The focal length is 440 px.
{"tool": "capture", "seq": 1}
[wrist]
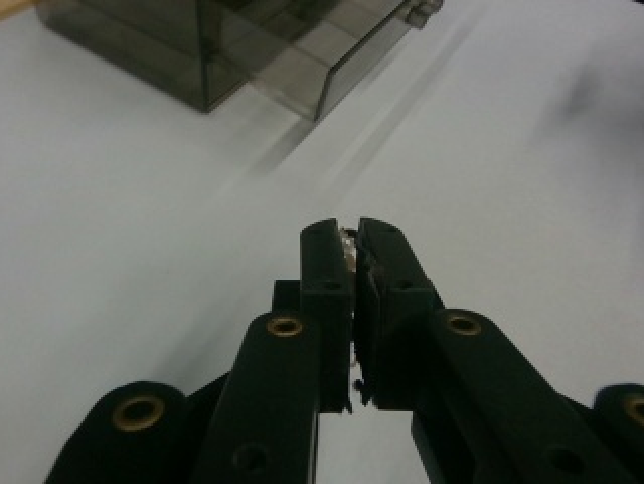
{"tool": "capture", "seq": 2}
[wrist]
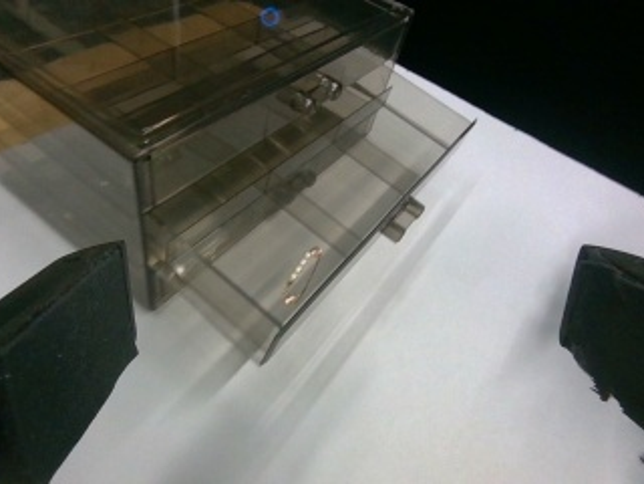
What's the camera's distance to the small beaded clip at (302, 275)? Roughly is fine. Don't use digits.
Twenty-six centimetres.
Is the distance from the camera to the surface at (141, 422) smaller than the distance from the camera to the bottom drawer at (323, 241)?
Yes.
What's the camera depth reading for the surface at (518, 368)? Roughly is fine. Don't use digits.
Twenty-six centimetres.
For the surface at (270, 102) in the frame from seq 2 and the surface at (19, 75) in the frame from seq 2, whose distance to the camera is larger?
The surface at (270, 102) in the frame from seq 2.
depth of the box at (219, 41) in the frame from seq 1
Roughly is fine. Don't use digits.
Twenty-one centimetres.
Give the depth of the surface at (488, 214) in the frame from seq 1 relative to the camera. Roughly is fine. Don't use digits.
Twenty-five centimetres.
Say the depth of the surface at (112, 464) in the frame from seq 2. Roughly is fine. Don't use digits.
Eighteen centimetres.
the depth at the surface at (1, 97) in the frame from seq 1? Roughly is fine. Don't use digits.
Twenty-four centimetres.
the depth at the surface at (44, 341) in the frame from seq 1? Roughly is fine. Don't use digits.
Seventeen centimetres.
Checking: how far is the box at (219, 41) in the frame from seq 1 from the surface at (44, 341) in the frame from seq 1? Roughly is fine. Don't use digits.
Sixteen centimetres.
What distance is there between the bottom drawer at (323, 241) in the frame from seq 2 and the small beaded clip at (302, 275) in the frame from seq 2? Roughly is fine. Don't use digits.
Three centimetres.
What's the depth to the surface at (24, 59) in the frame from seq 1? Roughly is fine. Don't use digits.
Twenty-six centimetres.
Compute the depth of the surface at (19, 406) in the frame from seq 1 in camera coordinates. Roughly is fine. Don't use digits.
Sixteen centimetres.
